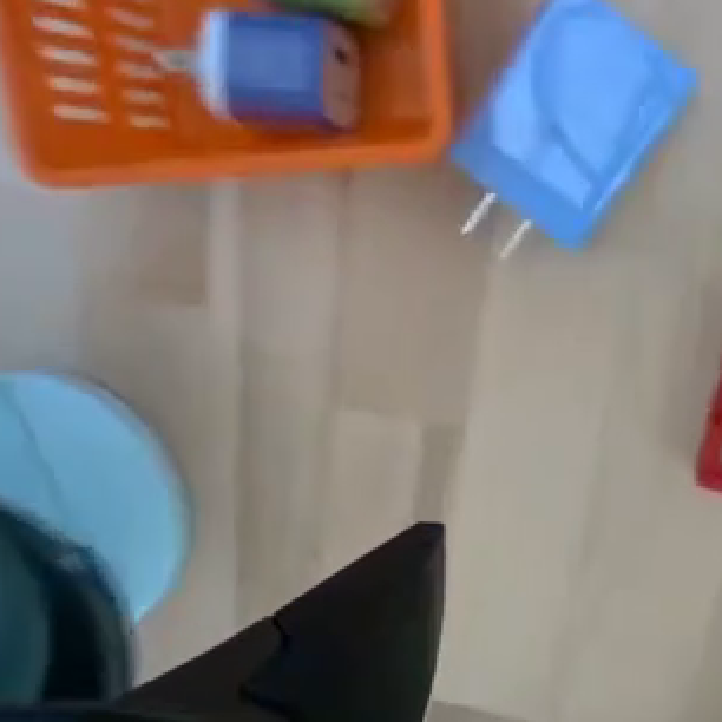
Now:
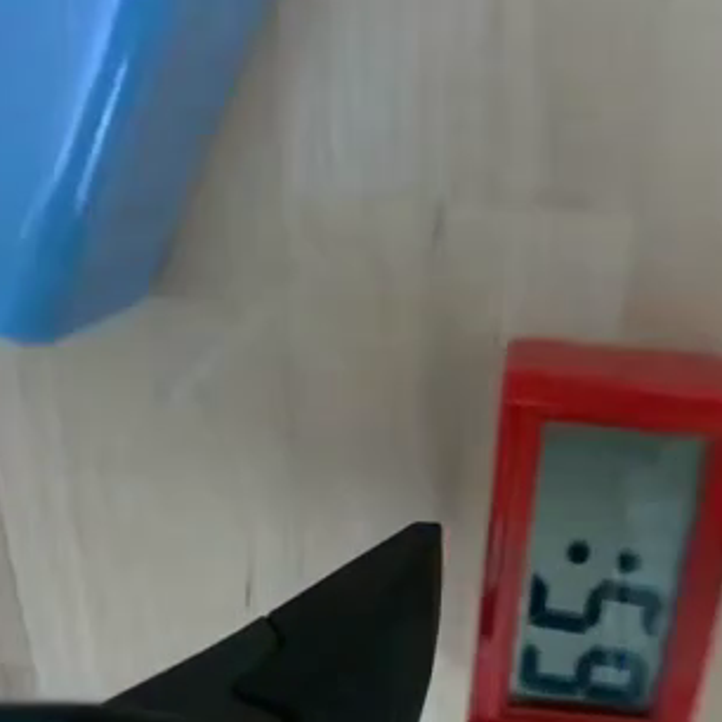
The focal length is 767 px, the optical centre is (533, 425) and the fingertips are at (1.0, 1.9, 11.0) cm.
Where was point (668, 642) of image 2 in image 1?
out of view
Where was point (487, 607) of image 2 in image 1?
[718, 409]
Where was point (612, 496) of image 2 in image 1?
out of view
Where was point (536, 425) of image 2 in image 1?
out of view
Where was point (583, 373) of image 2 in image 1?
out of view
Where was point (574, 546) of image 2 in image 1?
out of view
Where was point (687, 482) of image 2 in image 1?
out of view
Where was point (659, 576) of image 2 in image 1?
out of view
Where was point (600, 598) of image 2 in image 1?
out of view
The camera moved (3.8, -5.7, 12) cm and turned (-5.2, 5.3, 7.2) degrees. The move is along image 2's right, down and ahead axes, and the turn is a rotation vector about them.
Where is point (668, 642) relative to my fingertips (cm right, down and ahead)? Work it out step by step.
Match in image 1: out of view, so can't triangulate
Depth by eye ≈ 11.1 cm
Right of the camera = (x - centre x) · depth / focal length = (668 - 533) · 11.1 / 767 = 2.0 cm
Down from the camera = (y - centre y) · depth / focal length = (642 - 425) · 11.1 / 767 = 3.1 cm
From the fingertips = (right, down, depth) - fingertips = (2.0, 3.1, 11.1) - (1.0, 1.9, 11.0) = (1.0, 1.2, 0.1) cm
Would closing now pinch that exact spot? maybe
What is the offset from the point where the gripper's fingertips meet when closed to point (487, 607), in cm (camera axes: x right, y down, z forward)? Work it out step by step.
Match in image 1: (718, 409)
Lens distortion: small
Corrected for the turn = (718, 409) rotated by (5.2, -5.3, -7.2) degrees = (638, 322)
Parallax in y = 322 - 607 = -285 px
Pixels from centre = 322 - 425 = -103 px
Depth = (focal length · move down - pixels from centre · move ahead) / parallax = (767 · (-5.7) - (-103) · 12) / (-285) = (-4371.9 - (-1236)) / (-285) = -3135.9 / (-285) = 11.0 cm
Right of the camera = (x - centre x) · depth / focal length = (487 - 533) · 11.0 / 767 = -0.7 cm
Down from the camera = (y - centre y) · depth / focal length = (607 - 425) · 11.0 / 767 = 2.6 cm
From the fingertips = (right, down, depth) - fingertips = (-0.7, 2.6, 11.0) - (1.0, 1.9, 11.0) = (-1.7, 0.7, 0.0) cm
Would closing now pinch that exact spot? yes
